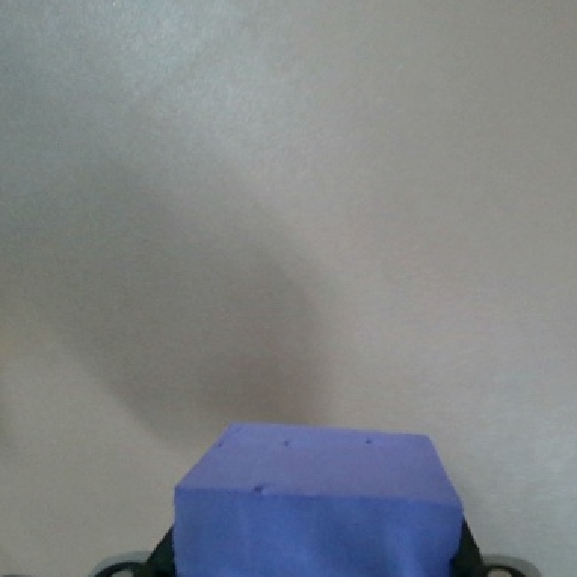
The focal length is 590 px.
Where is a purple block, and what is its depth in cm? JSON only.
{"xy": [317, 535], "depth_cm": 12.0}
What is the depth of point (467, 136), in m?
0.240
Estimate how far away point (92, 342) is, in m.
0.240
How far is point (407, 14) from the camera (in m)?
0.234
